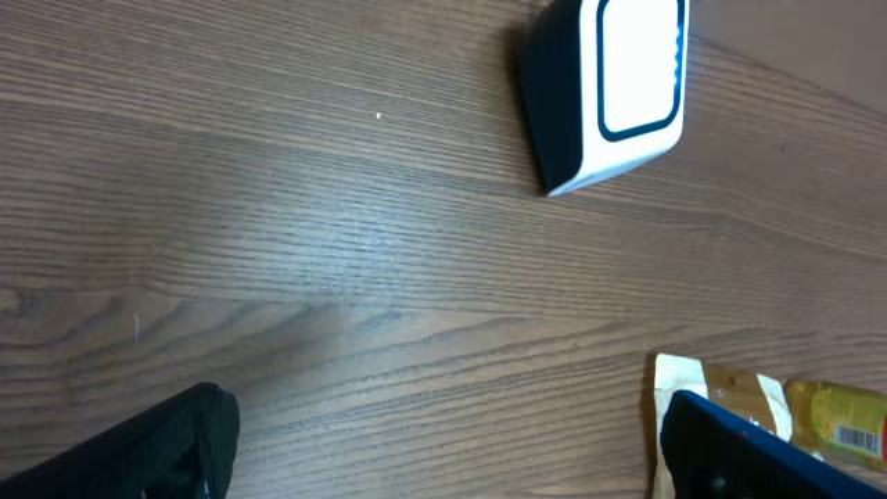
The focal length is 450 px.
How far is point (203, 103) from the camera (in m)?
0.242
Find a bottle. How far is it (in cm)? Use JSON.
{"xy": [839, 413], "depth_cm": 38.7}
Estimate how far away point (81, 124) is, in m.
0.220
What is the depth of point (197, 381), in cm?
23.5
